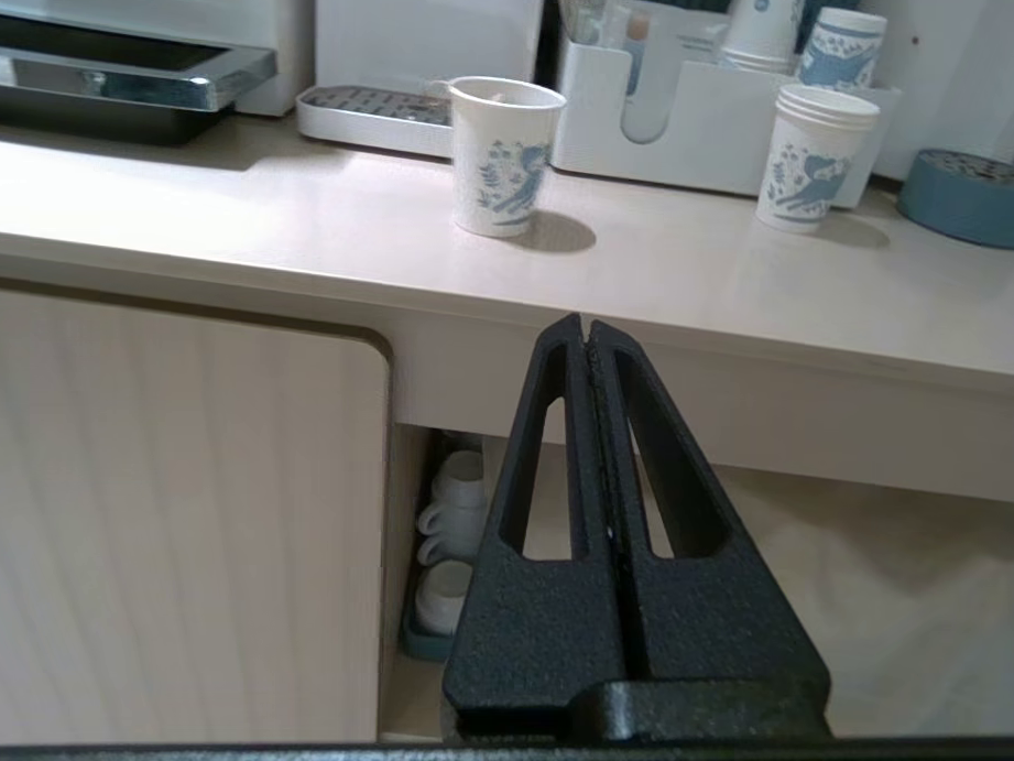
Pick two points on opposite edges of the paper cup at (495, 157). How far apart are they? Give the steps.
Actual size: about 6.1 cm
Opposite edges: (453, 157), (548, 157)
Apparent size = 548 - 453 = 95 px
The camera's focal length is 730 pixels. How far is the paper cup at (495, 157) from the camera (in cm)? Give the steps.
Depth = focal length * actual size / apparent size = 730 * 6.1 / 95 = 46.9 cm
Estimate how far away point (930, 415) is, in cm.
45.5
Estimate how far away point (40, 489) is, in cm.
50.6
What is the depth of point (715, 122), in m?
0.60
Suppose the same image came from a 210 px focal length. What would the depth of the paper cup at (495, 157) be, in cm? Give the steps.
Depth = focal length * actual size / apparent size = 210 * 6.1 / 95 = 13.5 cm
